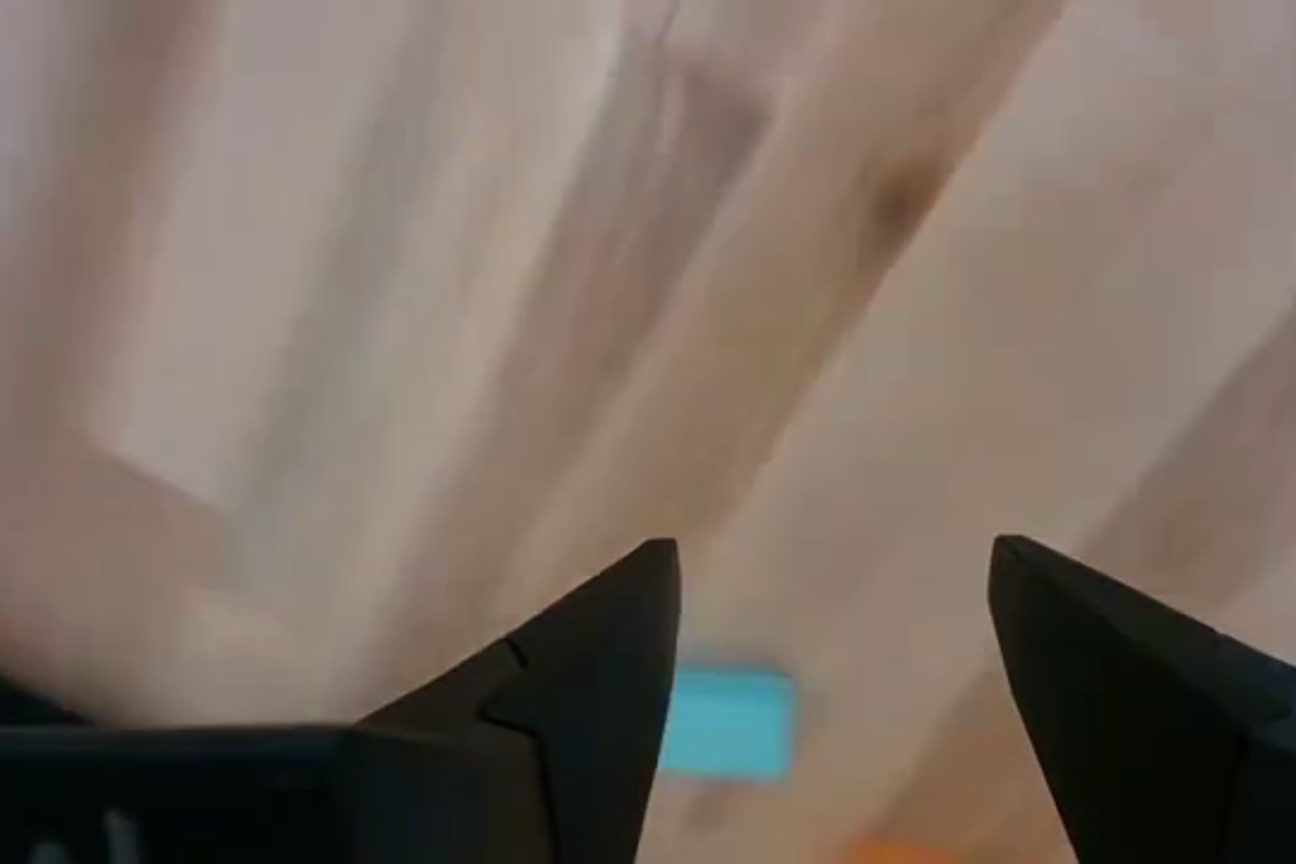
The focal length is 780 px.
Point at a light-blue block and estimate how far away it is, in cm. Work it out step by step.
Location: (730, 733)
Edges: (724, 778), (734, 668)
Span in the image = √((734 − 724)² + (778 − 668)²) = 110 px
Physical span ≈ 3.6 cm
Distance from the camera = focal length × physical span / span in the image = 780 × 3.6 / 110 = 25.5 cm
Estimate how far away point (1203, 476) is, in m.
0.206
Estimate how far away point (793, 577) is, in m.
0.232
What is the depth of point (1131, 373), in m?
0.199
